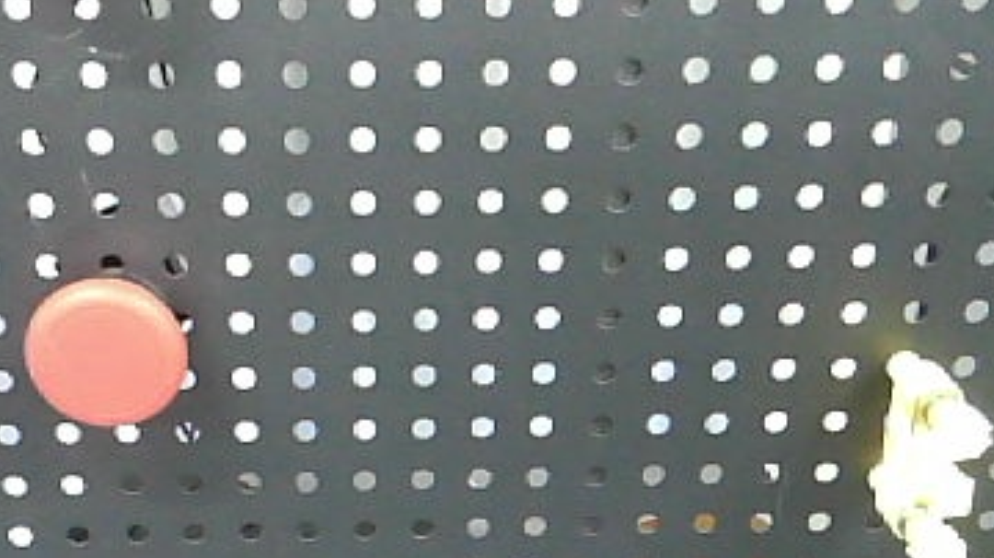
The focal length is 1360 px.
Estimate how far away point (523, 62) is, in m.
0.321
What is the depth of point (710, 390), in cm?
36.1
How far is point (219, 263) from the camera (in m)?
0.342
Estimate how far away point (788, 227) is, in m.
0.342
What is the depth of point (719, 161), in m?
0.333
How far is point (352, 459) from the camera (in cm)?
36.8
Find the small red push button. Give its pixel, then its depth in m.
(103, 352), 0.326 m
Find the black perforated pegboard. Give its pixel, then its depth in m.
(503, 437), 0.366 m
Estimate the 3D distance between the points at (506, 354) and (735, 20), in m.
0.098
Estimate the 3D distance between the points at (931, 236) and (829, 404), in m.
0.050
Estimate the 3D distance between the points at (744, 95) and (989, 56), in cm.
5.9
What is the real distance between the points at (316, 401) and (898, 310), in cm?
15.4
